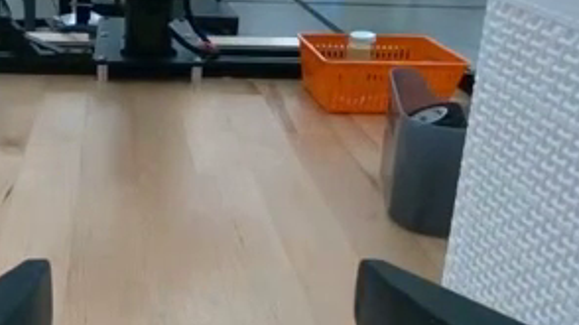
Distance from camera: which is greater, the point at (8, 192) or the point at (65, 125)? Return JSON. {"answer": "point at (65, 125)"}
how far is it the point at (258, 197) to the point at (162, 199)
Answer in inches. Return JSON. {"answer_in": 2.9}
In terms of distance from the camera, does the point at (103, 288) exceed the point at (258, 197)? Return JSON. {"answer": false}
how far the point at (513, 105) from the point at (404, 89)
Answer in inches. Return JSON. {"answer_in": 12.2}
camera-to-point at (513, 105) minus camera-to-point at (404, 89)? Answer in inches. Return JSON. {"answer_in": -12.1}
